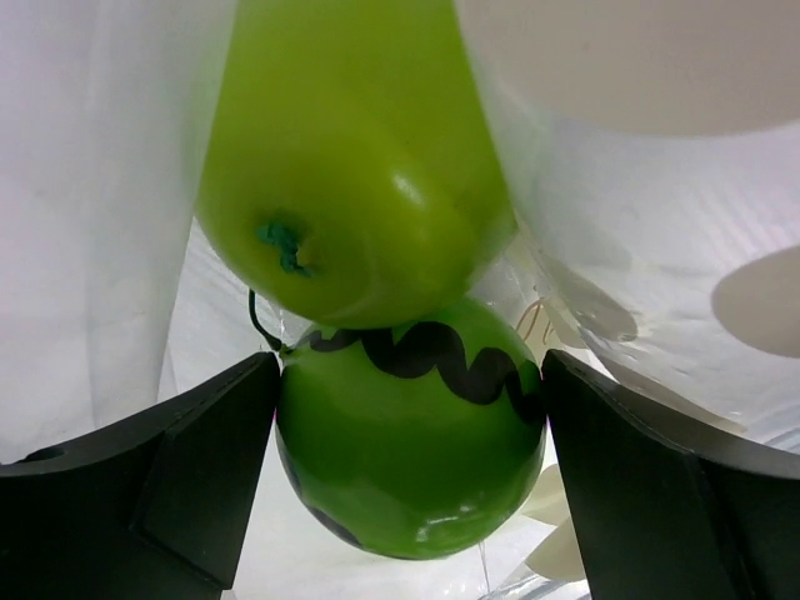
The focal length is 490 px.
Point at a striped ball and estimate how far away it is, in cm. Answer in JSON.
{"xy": [405, 474], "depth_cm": 11.7}
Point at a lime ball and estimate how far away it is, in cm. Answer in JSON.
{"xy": [350, 161], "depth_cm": 9.7}
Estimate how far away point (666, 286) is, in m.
0.183
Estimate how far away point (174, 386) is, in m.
0.196
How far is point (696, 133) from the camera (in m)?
0.154
